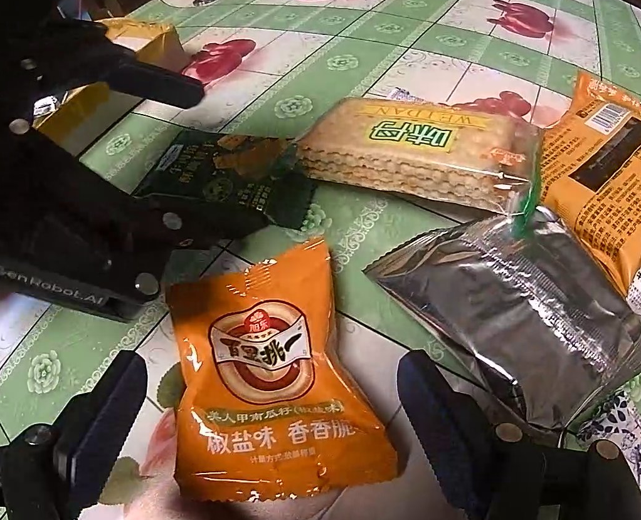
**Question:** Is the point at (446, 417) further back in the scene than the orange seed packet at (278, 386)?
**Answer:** Nope.

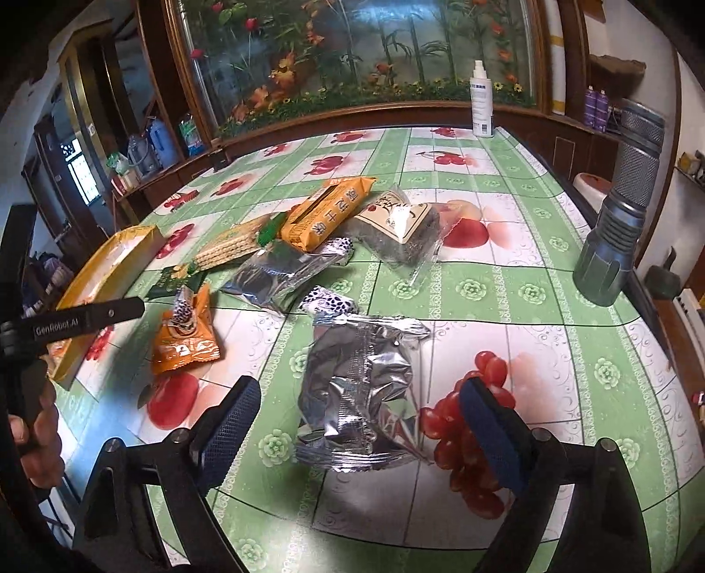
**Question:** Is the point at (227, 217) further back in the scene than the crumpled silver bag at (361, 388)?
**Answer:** Yep.

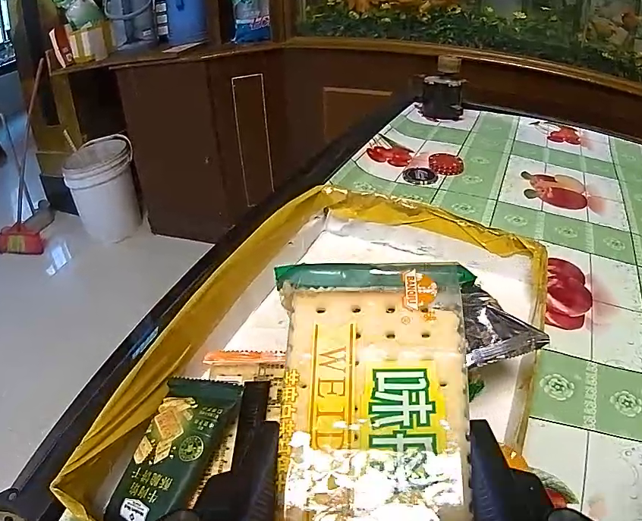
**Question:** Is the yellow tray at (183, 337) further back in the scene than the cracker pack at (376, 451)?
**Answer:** Yep.

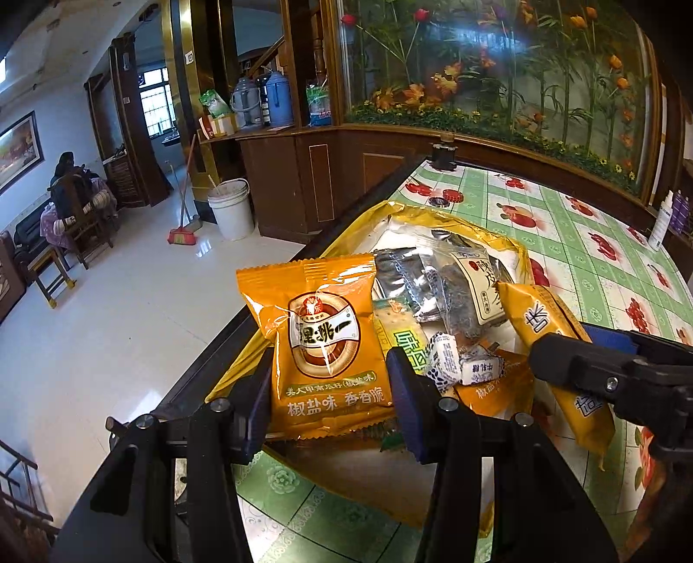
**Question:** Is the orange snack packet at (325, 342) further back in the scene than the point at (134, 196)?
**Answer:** Nope.

